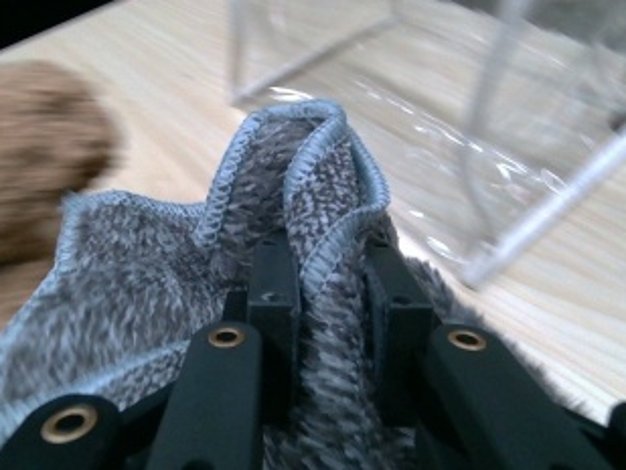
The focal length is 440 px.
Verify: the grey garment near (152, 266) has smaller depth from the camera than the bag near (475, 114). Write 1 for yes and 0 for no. 1
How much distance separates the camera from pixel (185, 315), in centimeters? Depth: 9.4 centimeters.
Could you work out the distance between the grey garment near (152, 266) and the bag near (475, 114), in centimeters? roughly 30.0 centimeters
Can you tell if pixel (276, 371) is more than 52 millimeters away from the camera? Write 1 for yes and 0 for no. 1
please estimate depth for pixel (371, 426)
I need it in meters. Approximately 0.074 meters.
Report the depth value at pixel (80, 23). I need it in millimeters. Close to 502 millimeters.
